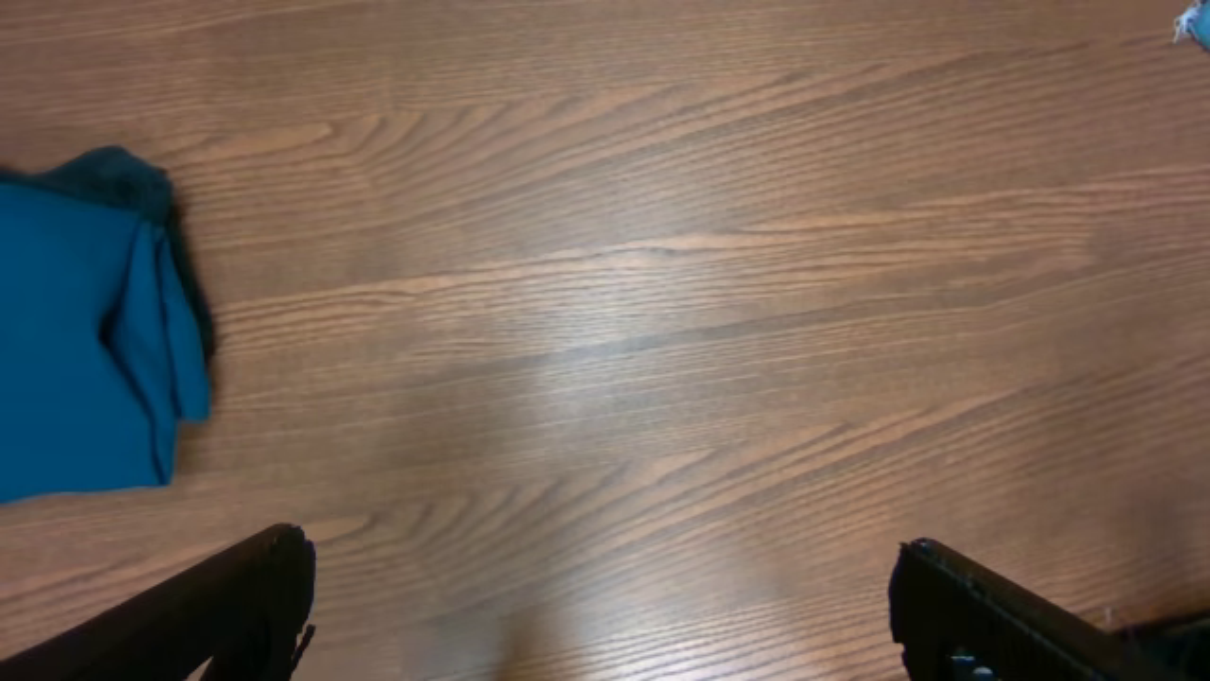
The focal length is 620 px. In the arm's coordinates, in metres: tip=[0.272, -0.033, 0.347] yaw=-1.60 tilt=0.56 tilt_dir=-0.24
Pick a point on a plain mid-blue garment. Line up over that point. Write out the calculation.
Plain mid-blue garment: pixel (103, 362)
Going straight down, the gripper lands at: (540, 429)
Error right in the image ≈ -0.238 m
Error up in the image ≈ 0.040 m
Image right, in the arm's axes = (cos(yaw), sin(yaw)) = (cos(-1.60), sin(-1.60)) = (-0.029, -1.000)
Image up, in the arm's axes = (-sin(yaw), cos(yaw)) = (1.000, -0.029)
Move = error right × image right + error up × image up = -0.238 × (-0.029, -1.000) + 0.040 × (1.000, -0.029) = (0.047, 0.237) m
New position = tip + move = (0.272, -0.033) + (0.047, 0.237) = (0.319, 0.204) m
Distance to move = √(0.047² + 0.237²) = 0.242 m
Lined up before moving (within 0.02 m)? 0.242 ≥ 0.02, so no
